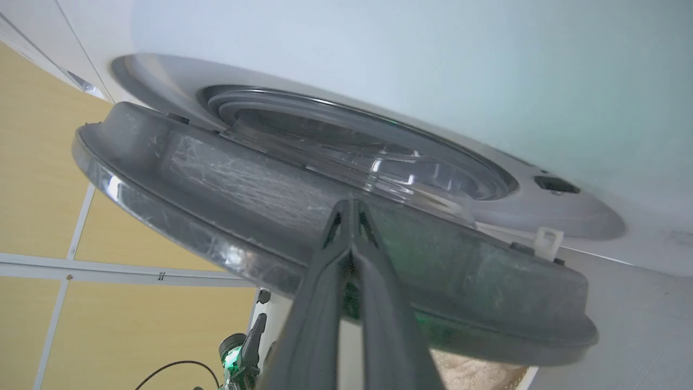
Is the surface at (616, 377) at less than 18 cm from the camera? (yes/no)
no

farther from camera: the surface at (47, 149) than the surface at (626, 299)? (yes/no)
yes

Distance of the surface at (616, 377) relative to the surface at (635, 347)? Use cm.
~6.1 cm

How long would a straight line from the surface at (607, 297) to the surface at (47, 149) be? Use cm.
~126.1 cm

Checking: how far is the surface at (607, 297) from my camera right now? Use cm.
~46.0 cm

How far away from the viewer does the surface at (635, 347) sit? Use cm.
~41.8 cm

